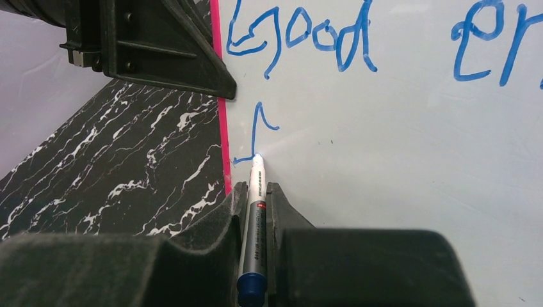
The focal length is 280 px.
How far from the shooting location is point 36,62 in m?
0.514

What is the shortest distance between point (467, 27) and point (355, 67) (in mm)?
56

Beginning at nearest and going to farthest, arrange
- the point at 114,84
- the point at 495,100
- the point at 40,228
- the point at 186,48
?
the point at 495,100 < the point at 186,48 < the point at 40,228 < the point at 114,84

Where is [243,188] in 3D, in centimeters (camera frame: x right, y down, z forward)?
(-1.3, 1.5, 13.2)

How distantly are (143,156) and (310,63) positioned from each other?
353 millimetres

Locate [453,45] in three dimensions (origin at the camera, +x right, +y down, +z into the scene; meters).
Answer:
(0.092, -0.056, 0.139)

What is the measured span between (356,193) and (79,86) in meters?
0.619

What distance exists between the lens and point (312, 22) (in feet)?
0.527

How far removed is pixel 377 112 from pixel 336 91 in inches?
1.08

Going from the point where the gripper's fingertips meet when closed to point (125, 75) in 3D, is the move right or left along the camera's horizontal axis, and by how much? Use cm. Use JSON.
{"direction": "left", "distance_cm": 9.0}

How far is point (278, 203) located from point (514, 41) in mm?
135

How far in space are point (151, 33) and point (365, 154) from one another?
0.160 m

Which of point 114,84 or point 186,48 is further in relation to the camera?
point 114,84

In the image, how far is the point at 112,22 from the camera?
0.168 meters

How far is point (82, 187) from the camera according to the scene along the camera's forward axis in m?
0.428

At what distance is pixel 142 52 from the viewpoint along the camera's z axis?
7.36 inches

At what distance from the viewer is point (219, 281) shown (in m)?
0.063

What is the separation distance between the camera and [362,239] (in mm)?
34

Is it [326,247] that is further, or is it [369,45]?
[369,45]

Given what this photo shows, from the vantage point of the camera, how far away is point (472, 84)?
0.465ft

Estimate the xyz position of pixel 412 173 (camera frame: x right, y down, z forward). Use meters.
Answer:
(0.086, 0.011, 0.170)

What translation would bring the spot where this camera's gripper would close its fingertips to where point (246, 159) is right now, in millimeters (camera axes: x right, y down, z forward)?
(-11, -15, 62)

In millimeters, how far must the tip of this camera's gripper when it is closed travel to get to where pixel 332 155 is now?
63

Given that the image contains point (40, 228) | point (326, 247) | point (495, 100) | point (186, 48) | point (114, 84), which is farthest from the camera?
point (114, 84)

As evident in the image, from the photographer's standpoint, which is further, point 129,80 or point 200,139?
point 200,139

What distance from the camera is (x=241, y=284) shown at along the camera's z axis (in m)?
0.086

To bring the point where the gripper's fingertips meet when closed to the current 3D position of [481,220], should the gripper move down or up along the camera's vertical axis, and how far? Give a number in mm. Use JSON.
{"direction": "down", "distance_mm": 21}
